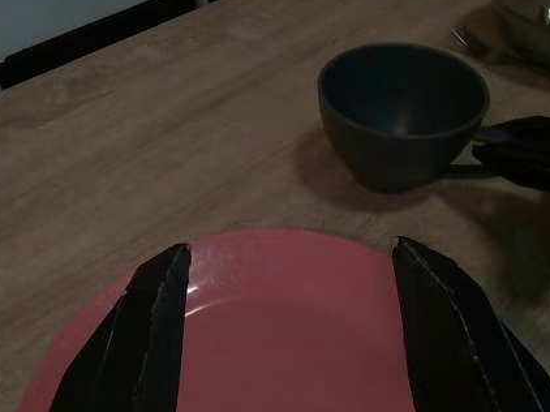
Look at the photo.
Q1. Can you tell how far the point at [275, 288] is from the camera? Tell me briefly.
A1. It's about 28.4 cm away.

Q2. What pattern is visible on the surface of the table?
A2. The table surface shows a wood-grain pattern.

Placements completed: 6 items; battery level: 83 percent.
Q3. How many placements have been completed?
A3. A total of 6 items have been placed.

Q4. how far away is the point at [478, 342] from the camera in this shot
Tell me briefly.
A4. 7.7 cm from the camera.

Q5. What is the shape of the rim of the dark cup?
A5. Round

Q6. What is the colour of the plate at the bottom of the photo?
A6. The plate is a pinkish red.

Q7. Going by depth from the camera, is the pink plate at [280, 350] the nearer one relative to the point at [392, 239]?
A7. Yep.

